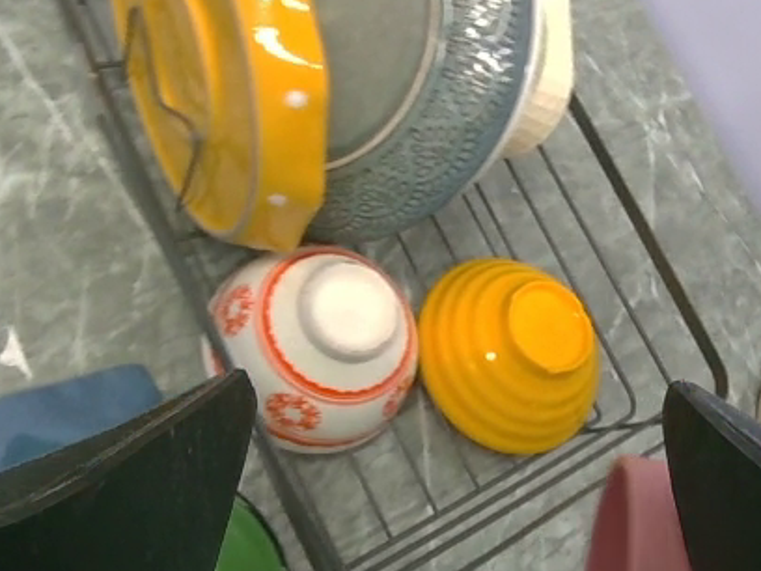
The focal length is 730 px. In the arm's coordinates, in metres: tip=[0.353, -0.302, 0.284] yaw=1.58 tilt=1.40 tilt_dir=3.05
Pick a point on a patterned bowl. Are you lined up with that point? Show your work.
Patterned bowl: at (319, 327)
Where the gripper would land if lowered vertically: (264, 527)
Error right in the picture ≈ 0.018 m
Error up in the picture ≈ 0.097 m
Picture right, in the arm's axes = (cos(yaw), sin(yaw)) = (cos(1.58), sin(1.58)) = (-0.009, 1.000)
Picture up, in the arm's axes = (-sin(yaw), cos(yaw)) = (-1.000, -0.009)
Move = error right · picture right + error up · picture up = 0.018 · (-0.009, 1.000) + 0.097 · (-1.000, -0.009) = (-0.097, 0.017) m
New position = tip + move = (0.353, -0.302) + (-0.097, 0.017) = (0.256, -0.285) m
Distance to move = √((-0.097)² + 0.017²) = 0.098 m
Lined up (within 0.02 m)? 0.098 ≥ 0.02, so no
